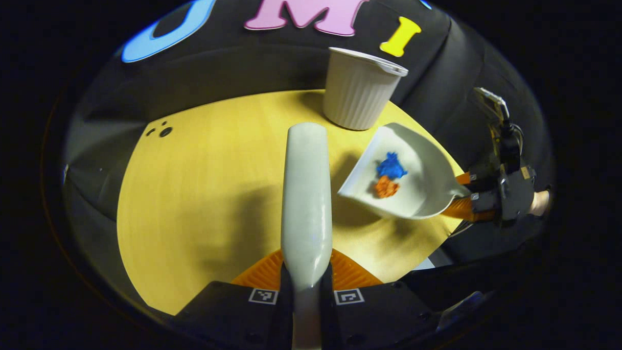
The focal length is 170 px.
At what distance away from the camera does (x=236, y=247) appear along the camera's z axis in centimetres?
21.1

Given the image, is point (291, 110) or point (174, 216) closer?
point (174, 216)

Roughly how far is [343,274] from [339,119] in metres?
0.423

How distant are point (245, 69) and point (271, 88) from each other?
0.137 metres

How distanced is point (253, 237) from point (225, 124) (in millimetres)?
324

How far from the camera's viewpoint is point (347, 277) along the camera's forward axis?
0.083 meters

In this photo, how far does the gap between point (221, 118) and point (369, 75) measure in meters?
0.398

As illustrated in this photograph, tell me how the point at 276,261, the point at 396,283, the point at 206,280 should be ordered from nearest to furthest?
the point at 396,283, the point at 276,261, the point at 206,280

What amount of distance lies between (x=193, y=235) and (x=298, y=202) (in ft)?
0.740

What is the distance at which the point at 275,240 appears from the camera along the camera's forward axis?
23.1 cm

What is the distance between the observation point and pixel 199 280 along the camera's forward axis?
0.521 ft

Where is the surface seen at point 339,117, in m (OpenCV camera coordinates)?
(0.080, -0.178, 0.420)

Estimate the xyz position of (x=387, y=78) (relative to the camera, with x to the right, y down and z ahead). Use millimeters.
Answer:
(179, -249, 283)

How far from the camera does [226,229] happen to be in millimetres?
224

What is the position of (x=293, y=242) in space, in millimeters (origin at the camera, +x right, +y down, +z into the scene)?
(-11, 50, 98)

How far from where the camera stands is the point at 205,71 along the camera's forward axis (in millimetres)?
330

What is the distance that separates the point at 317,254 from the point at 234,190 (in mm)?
224

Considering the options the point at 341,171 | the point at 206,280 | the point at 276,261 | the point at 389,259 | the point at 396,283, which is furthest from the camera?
the point at 341,171

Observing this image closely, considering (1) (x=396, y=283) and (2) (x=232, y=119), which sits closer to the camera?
(1) (x=396, y=283)

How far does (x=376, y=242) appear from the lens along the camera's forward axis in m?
0.250

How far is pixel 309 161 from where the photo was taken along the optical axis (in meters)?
0.129

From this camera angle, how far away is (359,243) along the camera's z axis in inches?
9.75

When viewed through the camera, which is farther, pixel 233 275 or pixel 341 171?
pixel 341 171
